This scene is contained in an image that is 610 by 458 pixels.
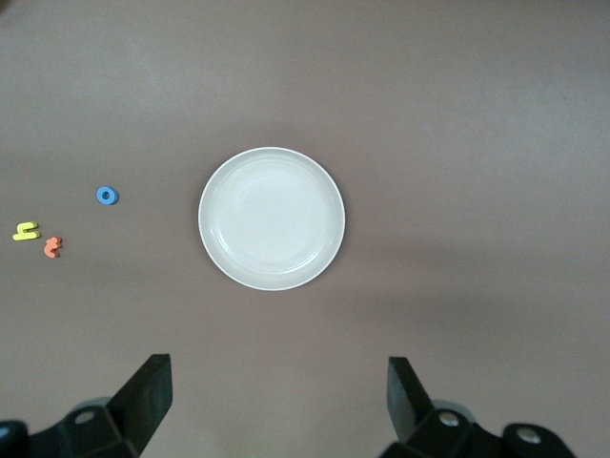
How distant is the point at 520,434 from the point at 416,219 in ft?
1.469

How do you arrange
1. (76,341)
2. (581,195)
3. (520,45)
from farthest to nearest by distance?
(76,341)
(581,195)
(520,45)

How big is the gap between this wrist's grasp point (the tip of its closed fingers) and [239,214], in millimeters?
375

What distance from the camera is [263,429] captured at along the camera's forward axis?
0.598 m

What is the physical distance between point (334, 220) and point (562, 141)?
335 millimetres

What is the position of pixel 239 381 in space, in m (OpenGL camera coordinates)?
(-0.107, -0.238, -0.580)

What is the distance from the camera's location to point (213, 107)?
1.622 ft

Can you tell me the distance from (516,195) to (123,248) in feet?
1.871

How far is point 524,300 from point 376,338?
0.230m

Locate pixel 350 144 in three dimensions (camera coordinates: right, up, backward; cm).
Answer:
(5.9, 11.8, -50.6)

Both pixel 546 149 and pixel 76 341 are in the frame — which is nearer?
pixel 546 149

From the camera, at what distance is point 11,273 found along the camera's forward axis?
1.777 ft

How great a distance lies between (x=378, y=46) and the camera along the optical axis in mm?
479

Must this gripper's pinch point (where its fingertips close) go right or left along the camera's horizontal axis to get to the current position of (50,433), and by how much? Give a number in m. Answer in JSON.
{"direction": "left", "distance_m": 0.063}

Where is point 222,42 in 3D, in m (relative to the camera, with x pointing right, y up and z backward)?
(-0.111, 0.245, -0.478)

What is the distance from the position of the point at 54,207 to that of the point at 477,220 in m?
0.606

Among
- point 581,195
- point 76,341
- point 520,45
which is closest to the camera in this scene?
point 520,45

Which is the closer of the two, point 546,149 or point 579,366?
point 546,149

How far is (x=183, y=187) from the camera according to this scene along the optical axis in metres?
0.517

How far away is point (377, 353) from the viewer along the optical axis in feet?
1.869

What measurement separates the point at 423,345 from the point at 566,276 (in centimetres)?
23.6

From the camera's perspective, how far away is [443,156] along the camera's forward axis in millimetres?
509

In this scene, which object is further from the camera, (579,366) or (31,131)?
(579,366)

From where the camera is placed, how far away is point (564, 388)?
0.581 metres

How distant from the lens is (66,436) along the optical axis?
98mm

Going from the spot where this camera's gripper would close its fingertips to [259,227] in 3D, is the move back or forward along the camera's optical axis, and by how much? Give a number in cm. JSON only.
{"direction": "forward", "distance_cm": 36.1}

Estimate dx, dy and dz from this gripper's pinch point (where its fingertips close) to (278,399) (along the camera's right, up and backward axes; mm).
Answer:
(-35, -210, -423)
